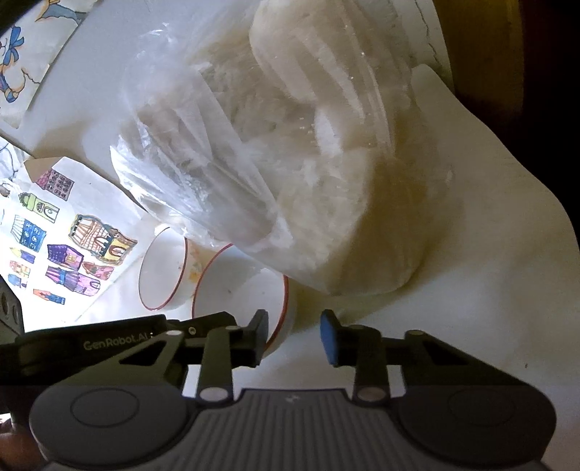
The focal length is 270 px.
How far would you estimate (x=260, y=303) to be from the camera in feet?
0.675

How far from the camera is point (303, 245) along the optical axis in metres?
0.114

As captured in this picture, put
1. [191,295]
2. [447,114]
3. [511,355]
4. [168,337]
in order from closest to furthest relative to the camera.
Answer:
[168,337] → [511,355] → [447,114] → [191,295]

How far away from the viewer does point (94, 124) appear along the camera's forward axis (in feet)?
0.608

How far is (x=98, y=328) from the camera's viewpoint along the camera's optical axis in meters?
0.095

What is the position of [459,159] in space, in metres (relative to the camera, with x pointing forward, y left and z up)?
(0.159, -0.119, 0.065)

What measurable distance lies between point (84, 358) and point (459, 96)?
32.3 cm

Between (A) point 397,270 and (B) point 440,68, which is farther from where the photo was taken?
(B) point 440,68

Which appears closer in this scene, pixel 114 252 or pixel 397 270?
pixel 397 270

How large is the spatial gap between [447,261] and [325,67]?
0.128m

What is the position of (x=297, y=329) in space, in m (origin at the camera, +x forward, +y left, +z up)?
(0.187, -0.003, -0.057)

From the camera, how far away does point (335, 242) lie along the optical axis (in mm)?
106

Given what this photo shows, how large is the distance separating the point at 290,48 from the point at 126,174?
12.9 centimetres

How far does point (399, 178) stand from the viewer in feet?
0.371

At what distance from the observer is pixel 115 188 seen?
25.4cm

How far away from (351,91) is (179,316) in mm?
257

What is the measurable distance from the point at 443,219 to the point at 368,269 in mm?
77

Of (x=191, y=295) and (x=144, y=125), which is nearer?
(x=144, y=125)

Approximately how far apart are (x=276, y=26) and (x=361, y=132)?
6.8 centimetres

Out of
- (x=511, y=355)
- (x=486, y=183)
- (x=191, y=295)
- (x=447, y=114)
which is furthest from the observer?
(x=191, y=295)

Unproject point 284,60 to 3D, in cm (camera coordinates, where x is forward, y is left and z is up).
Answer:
(9.7, 0.4, 8.3)

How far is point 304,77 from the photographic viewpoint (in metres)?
0.097

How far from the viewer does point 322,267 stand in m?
0.109
